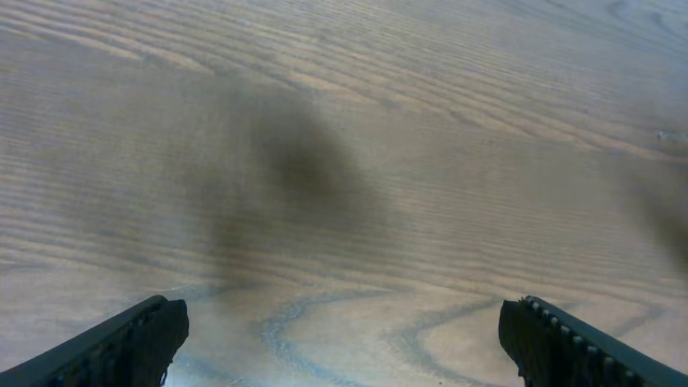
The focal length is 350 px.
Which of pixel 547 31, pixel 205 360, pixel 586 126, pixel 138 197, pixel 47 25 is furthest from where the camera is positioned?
pixel 547 31

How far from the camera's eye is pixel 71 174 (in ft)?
0.85

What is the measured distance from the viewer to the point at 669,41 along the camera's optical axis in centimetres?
53.9

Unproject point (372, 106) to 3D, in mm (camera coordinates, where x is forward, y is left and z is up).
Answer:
(350, -26, 88)

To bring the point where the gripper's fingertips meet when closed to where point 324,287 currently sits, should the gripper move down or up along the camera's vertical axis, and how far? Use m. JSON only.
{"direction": "down", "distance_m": 0.041}

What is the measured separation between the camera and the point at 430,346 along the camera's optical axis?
0.28 metres

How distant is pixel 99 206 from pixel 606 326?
0.46 m

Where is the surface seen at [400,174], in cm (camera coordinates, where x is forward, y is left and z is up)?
(33.2, -5.1, 1.9)

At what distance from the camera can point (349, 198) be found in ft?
1.02

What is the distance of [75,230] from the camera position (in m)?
0.25

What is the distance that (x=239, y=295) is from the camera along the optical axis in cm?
26.0

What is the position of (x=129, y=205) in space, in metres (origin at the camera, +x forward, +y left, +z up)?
(0.261, 0.164, -0.009)

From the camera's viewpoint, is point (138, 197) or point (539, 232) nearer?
point (138, 197)

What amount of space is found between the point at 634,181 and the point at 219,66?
0.48 m

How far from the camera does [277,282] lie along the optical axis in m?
0.27

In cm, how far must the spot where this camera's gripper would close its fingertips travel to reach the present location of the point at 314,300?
18.6

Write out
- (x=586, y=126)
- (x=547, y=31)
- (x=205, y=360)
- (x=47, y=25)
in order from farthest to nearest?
1. (x=547, y=31)
2. (x=586, y=126)
3. (x=47, y=25)
4. (x=205, y=360)

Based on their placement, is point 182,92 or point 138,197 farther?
point 182,92

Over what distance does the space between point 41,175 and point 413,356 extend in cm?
31.3

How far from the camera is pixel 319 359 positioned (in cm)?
26.0

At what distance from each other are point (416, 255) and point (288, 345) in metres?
0.13

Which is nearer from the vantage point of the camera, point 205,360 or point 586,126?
point 205,360

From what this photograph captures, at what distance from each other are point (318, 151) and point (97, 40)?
0.21m

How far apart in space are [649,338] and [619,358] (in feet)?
1.29

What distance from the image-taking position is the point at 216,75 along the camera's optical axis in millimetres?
317

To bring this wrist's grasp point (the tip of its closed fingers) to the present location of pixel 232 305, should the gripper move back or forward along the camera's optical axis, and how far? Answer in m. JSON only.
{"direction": "forward", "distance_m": 0.162}

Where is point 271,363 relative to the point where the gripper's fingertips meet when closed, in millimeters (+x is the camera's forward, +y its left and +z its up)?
(155, 53, -89)
